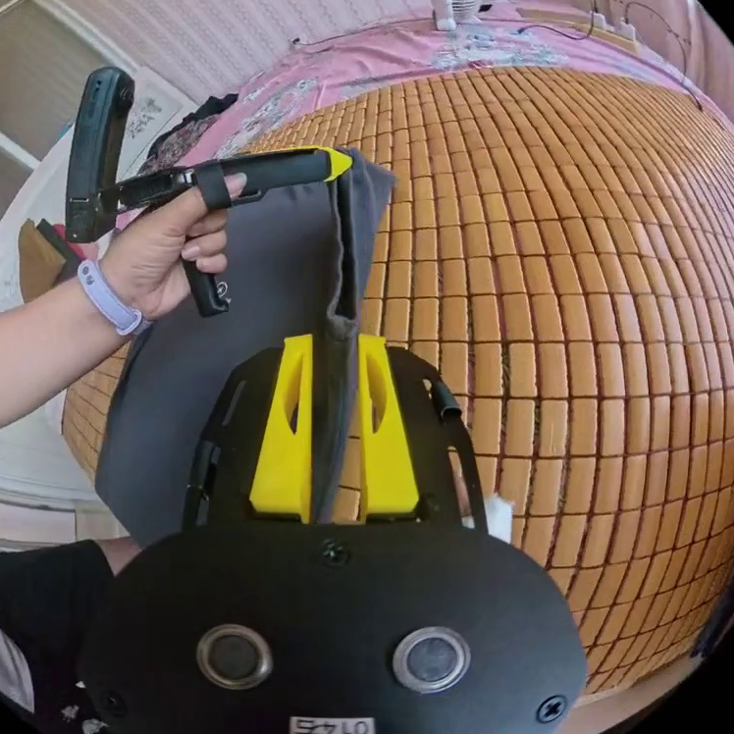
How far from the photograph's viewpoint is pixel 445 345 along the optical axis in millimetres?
224

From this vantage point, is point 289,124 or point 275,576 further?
point 289,124

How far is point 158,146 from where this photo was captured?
31.94 inches

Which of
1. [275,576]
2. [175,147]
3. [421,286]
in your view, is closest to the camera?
[275,576]

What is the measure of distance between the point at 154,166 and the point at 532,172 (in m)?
1.472

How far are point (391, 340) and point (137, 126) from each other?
6.544 ft

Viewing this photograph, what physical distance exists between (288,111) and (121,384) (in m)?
0.765

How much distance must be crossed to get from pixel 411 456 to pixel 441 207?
0.279m

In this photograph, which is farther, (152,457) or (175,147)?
(175,147)

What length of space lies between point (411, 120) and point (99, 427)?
0.844 meters

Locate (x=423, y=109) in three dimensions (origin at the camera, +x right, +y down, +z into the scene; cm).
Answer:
(10.5, -40.5, 31.5)

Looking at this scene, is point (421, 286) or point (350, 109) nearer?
point (421, 286)

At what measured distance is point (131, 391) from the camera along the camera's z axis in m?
0.373

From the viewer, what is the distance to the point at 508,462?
0.186 m

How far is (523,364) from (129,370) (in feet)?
1.957

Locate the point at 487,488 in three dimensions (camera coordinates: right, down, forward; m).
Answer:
(0.090, 0.090, 0.186)

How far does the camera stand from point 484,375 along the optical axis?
20.7 centimetres

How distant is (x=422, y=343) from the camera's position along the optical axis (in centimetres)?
23.0

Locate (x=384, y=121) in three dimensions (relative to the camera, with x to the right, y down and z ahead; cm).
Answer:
(4.0, -39.6, 33.6)

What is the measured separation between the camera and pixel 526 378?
0.195 m

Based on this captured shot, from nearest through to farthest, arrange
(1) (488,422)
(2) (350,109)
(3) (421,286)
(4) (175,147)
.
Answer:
(1) (488,422) < (3) (421,286) < (2) (350,109) < (4) (175,147)

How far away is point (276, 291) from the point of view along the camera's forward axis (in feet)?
1.018

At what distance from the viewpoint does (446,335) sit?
22.5 cm
